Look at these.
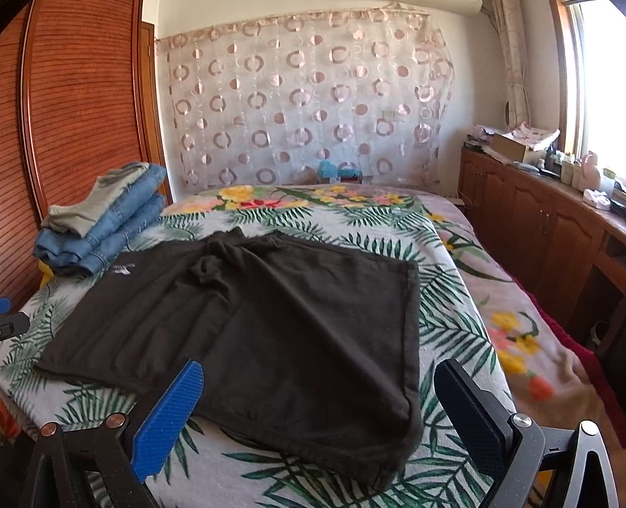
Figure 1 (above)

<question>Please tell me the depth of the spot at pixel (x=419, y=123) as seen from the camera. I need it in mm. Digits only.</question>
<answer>1808</answer>
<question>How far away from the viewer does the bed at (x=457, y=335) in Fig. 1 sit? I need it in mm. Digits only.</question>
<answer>117</answer>
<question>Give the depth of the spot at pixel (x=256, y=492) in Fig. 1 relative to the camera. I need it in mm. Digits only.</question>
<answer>62</answer>
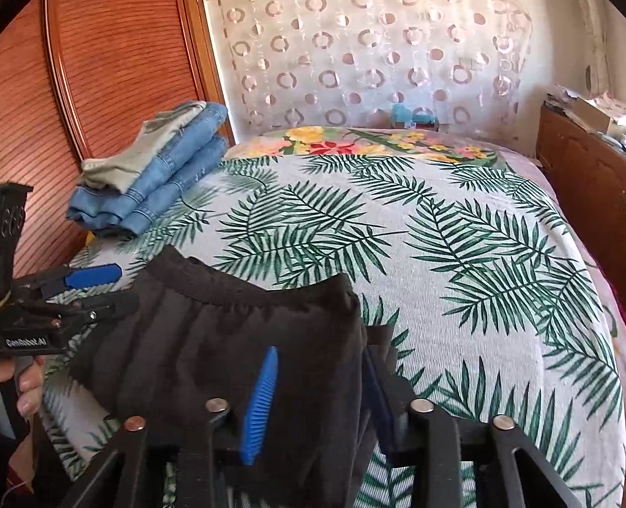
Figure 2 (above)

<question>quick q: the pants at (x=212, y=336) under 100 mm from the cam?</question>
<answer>No</answer>
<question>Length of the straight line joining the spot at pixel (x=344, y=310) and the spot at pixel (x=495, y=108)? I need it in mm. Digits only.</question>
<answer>2028</answer>
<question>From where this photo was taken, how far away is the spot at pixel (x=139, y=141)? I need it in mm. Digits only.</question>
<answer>376</answer>
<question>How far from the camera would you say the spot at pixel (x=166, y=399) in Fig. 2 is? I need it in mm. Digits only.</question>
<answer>147</answer>
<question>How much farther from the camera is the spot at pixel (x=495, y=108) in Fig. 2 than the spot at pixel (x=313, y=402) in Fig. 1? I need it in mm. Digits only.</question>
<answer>1368</answer>
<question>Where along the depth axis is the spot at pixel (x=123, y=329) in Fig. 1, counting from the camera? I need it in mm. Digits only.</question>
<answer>127</answer>
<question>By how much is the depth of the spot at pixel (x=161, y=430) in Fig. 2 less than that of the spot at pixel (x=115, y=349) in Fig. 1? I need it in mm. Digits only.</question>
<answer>53</answer>
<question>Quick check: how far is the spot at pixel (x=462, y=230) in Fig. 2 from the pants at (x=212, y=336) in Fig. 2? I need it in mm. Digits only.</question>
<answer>234</answer>
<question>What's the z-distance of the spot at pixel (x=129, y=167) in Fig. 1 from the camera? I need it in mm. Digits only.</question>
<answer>280</answer>
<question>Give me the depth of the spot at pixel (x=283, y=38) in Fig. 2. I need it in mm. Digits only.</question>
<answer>1626</answer>
